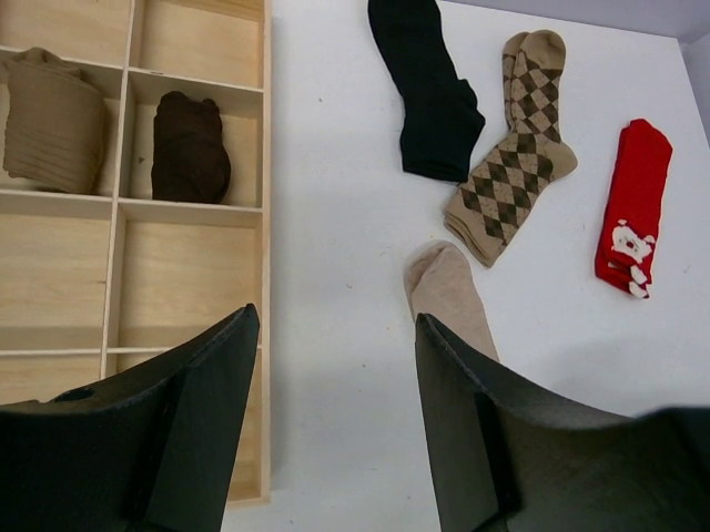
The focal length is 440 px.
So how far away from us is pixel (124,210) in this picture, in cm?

33.1 cm

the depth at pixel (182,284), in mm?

363 mm

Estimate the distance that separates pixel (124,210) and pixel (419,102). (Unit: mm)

311 mm

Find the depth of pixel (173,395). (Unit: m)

0.082 m

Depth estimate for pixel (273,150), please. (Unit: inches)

16.4 in

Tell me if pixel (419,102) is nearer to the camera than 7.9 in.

No

